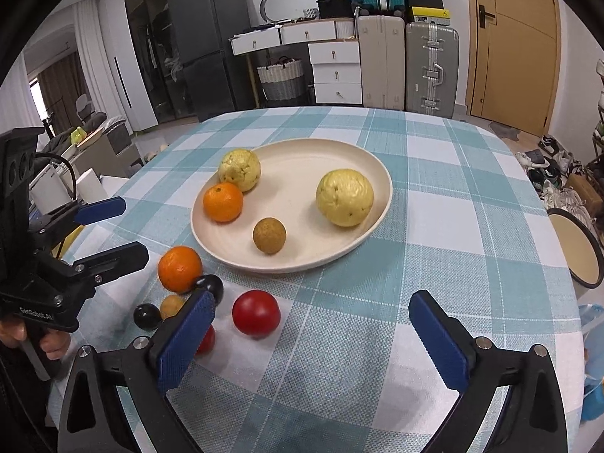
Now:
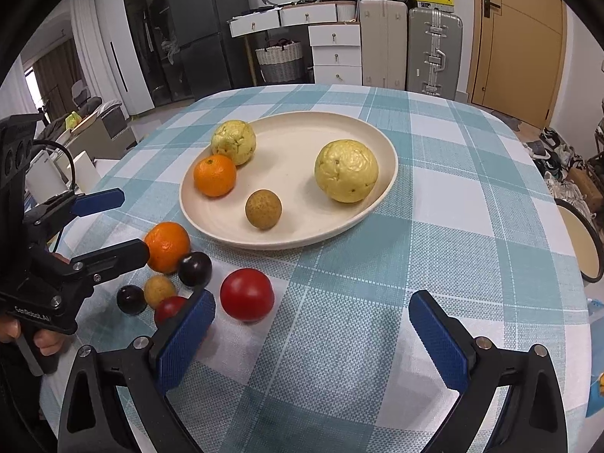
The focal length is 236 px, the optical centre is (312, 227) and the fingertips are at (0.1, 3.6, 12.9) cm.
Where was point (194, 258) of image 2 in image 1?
[207, 281]
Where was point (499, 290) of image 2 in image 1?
[488, 304]
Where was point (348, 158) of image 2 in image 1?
[345, 185]
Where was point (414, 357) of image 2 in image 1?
[406, 367]
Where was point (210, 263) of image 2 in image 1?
[222, 285]
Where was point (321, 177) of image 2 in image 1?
[322, 203]
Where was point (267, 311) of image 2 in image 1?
[274, 328]
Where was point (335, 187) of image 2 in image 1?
[334, 212]
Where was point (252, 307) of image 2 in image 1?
[261, 324]
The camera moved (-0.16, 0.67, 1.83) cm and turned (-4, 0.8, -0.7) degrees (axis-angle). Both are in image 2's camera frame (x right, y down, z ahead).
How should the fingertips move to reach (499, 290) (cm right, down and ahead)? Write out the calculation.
Same point in image 1: (488, 304)
Lens distortion: too large to triangulate
Depth ≈ 12.9 cm
Right of the camera ≈ 13.8 cm
Down from the camera ≈ 4.6 cm
From the fingertips = (right, down, depth) − fingertips = (13.8, 4.6, 12.9) − (0.1, 3.6, 12.9) = (13.7, 1.0, 0.0) cm
Between the fingers? no
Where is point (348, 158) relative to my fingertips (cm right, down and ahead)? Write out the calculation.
Same point in image 1: (345, 185)
Lens distortion: too large to triangulate
Depth ≈ 16.1 cm
Right of the camera ≈ 2.6 cm
Down from the camera ≈ -4.9 cm
From the fingertips = (right, down, depth) − fingertips = (2.6, -4.9, 16.1) − (0.1, 3.6, 12.9) = (2.5, -8.5, 3.2) cm
Between the fingers? no
